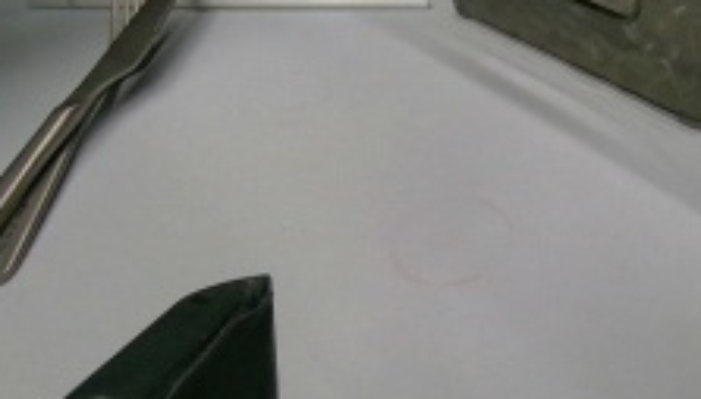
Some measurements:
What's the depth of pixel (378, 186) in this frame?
Looks like 248 mm.

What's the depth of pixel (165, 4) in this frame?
Looks like 360 mm.

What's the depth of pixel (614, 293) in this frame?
Looks like 186 mm.

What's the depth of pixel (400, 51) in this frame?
Looks like 314 mm.

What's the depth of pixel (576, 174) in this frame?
Looks like 226 mm.

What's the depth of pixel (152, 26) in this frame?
Looks like 349 mm.

